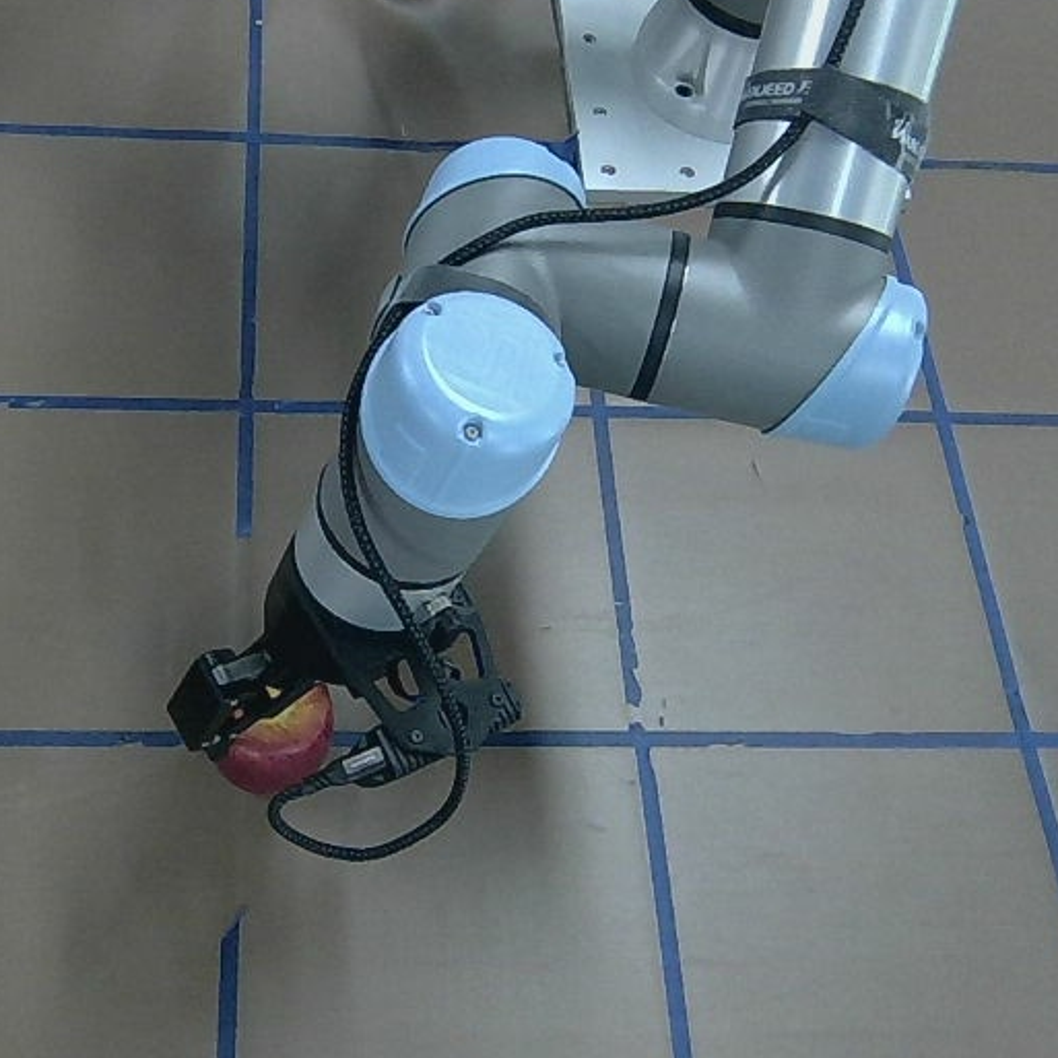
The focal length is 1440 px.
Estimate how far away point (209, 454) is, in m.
0.951
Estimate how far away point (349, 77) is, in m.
1.131
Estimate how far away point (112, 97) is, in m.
1.103
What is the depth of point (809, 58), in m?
0.582
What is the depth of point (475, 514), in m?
0.557
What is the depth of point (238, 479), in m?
0.941
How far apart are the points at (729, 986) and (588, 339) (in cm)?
40.1
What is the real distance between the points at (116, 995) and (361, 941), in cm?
13.6
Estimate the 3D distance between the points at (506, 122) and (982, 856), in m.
0.623
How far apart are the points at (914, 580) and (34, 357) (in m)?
0.604
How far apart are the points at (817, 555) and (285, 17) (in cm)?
60.1
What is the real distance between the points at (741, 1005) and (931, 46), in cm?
50.5
